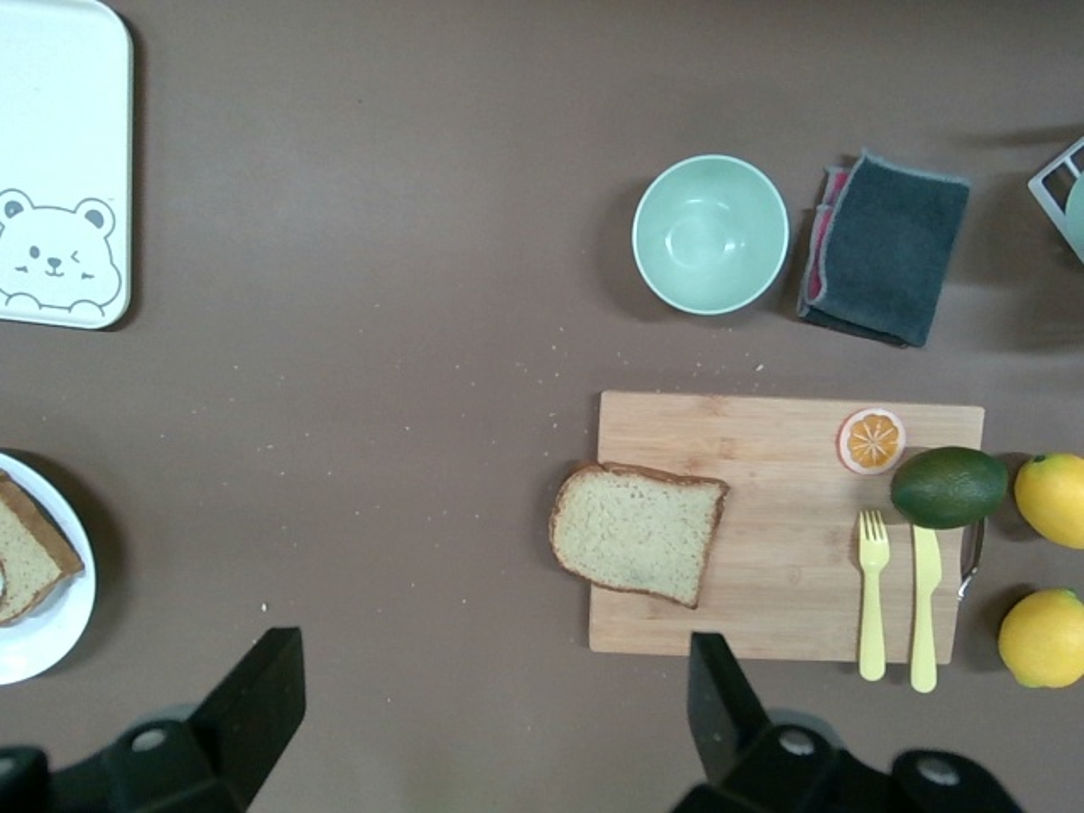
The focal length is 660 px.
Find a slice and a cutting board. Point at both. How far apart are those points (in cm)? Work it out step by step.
Slice: pixel (630, 525), depth ≈ 56.1 cm
Cutting board: pixel (781, 593), depth ≈ 58.5 cm
Offset across the image ≈ 15.3 cm
Depth offset = 58.5 − 56.1 = 2.4 cm
Total distance = √(offset across the image² + depth offset²) = √(15.3² + 2.4²) = 15.5 cm
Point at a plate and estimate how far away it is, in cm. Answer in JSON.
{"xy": [36, 642], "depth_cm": 60.3}
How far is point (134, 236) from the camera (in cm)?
56.8
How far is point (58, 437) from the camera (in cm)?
59.6
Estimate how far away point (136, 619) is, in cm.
62.0
